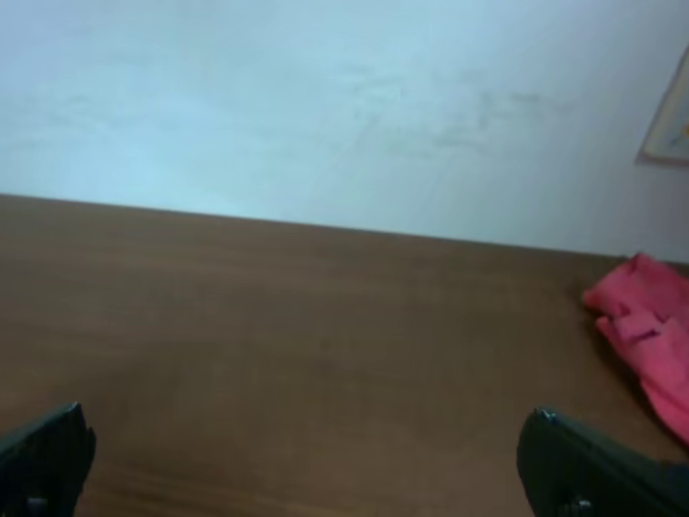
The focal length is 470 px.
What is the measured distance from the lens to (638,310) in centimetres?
48.5

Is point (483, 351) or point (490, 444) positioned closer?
point (490, 444)

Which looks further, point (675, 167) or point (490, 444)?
point (675, 167)

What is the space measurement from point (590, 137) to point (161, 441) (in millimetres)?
564

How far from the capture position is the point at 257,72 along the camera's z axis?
1.764 feet

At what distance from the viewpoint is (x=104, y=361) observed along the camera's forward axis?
0.393 metres

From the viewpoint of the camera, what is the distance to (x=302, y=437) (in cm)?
35.4

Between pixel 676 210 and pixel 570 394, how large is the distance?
0.346 m

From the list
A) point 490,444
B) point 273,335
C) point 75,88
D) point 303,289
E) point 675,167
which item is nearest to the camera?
point 490,444

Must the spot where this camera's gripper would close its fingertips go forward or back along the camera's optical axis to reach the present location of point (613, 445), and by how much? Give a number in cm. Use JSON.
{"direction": "back", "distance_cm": 1.7}

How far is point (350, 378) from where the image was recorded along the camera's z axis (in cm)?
41.2

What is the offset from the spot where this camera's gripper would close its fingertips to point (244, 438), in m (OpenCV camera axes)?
(-0.068, 0.102, 0.253)

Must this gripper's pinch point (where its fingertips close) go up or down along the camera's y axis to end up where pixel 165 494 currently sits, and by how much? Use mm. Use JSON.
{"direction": "down", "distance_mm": 124}

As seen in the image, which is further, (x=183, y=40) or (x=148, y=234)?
(x=148, y=234)

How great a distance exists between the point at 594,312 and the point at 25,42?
731 millimetres

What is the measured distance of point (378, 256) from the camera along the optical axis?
0.590 metres

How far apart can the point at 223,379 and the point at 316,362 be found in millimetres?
85

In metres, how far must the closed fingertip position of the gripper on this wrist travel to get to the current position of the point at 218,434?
0.285

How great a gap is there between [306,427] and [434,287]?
0.244 meters

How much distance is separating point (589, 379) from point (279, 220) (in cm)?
40.5

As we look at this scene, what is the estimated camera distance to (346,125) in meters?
0.570

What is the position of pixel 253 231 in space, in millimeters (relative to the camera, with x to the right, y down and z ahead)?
(-122, -35, 611)

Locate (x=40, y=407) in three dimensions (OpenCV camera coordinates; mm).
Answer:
(-239, 117, 346)

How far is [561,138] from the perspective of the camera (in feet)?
1.891

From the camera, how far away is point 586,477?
0.078 meters

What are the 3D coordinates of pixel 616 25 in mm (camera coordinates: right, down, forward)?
(283, -245, 509)

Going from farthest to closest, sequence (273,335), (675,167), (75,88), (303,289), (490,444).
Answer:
(675,167) → (75,88) → (303,289) → (273,335) → (490,444)
